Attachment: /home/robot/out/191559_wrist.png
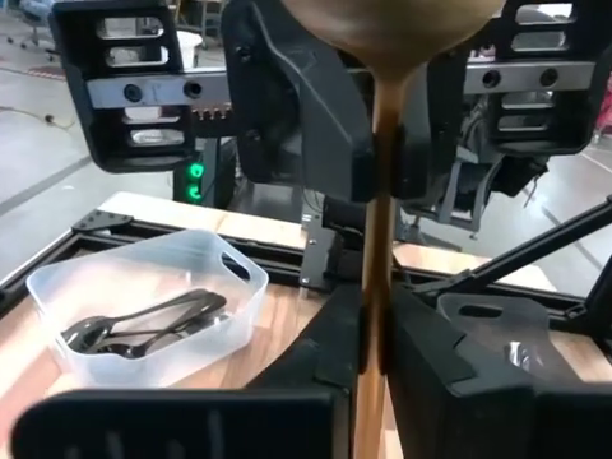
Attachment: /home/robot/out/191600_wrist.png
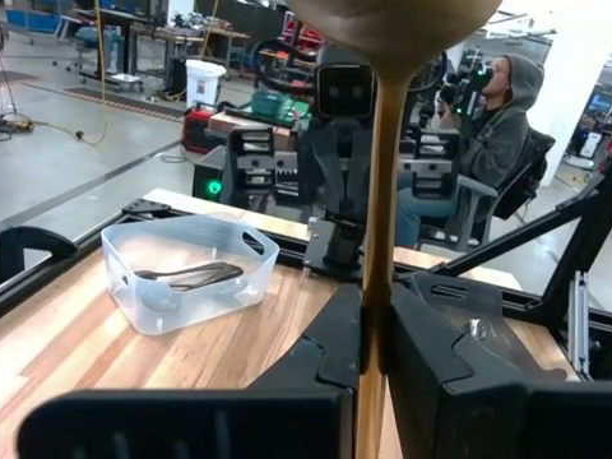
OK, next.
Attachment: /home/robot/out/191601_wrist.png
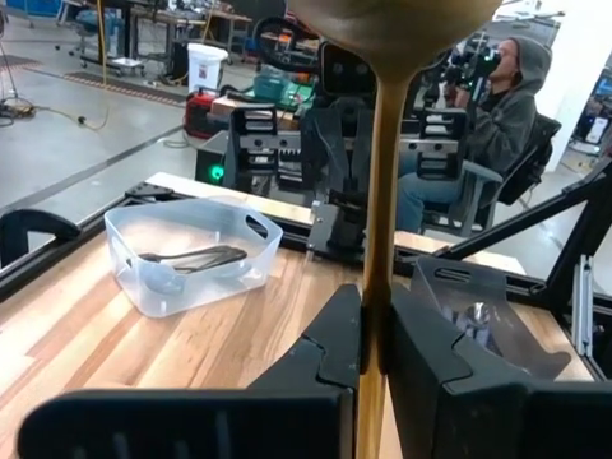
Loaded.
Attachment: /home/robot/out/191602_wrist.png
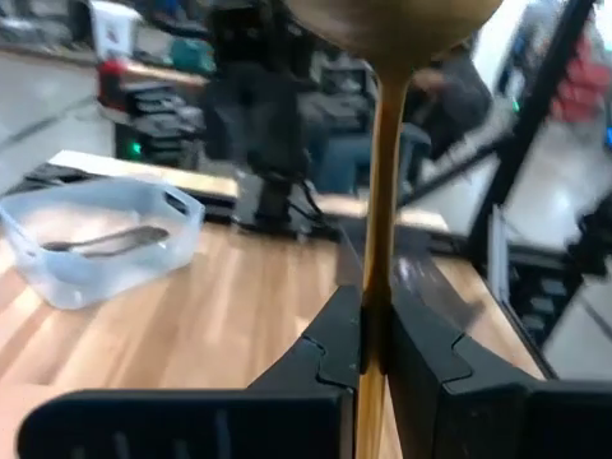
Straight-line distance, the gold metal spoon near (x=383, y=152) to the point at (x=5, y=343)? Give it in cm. 46.2 cm
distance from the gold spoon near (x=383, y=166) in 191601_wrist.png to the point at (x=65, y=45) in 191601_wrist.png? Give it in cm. 688.3 cm
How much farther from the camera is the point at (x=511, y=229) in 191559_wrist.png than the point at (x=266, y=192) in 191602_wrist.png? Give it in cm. 217.5 cm
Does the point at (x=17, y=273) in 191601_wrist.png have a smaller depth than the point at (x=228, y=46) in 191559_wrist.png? no
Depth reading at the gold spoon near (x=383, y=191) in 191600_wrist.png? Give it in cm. 9.0 cm
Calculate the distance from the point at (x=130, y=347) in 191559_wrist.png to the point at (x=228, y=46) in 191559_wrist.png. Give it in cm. 37.8 cm
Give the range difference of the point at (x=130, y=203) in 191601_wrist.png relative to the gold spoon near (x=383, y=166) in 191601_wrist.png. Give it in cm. 61.2 cm
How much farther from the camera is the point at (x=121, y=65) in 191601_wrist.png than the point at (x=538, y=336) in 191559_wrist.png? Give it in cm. 473.7 cm
